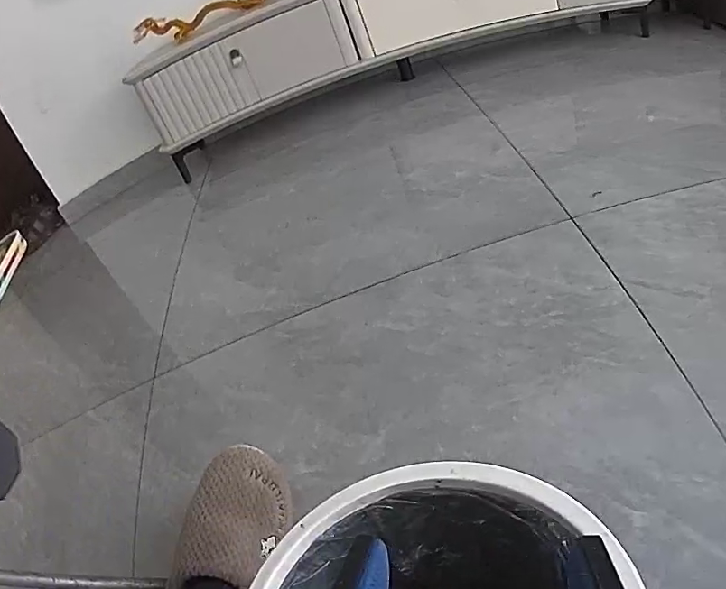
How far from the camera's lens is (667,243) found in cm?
77.8

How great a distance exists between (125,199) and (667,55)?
5.920 feet

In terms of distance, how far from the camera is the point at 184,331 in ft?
3.462

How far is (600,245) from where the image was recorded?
823 millimetres

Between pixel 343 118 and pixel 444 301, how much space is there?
3.116 ft

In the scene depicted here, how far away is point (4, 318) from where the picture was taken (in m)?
1.633

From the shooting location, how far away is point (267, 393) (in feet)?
2.733

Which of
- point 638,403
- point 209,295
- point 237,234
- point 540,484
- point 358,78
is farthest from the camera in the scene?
point 358,78

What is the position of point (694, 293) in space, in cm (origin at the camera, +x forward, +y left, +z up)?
(68.6, -46.1, 1.8)

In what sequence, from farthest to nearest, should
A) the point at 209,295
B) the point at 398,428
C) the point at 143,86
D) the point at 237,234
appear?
the point at 143,86, the point at 237,234, the point at 209,295, the point at 398,428

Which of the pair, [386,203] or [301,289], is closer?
[301,289]

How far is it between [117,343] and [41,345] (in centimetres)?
38.9

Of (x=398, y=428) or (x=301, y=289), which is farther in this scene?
(x=301, y=289)

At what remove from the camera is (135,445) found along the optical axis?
871 mm

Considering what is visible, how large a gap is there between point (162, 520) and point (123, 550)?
0.086 m

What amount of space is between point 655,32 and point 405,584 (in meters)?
1.853

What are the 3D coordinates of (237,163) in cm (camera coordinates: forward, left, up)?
(164.0, 39.0, 40.5)

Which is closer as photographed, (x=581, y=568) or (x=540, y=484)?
(x=581, y=568)

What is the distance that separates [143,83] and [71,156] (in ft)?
1.941

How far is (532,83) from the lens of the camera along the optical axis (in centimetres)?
140.7

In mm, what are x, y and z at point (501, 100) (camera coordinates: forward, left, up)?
(1360, -333, 518)

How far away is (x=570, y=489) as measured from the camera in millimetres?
546

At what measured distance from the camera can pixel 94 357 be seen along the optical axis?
114.3cm
